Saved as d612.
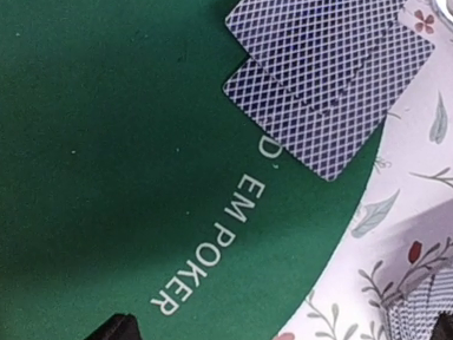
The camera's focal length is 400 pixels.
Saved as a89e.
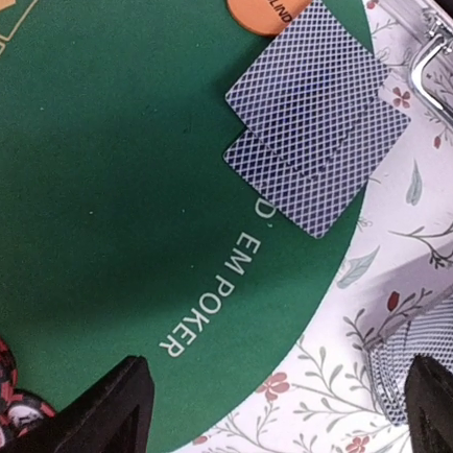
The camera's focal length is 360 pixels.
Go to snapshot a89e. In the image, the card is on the right.
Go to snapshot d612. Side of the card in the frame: right.
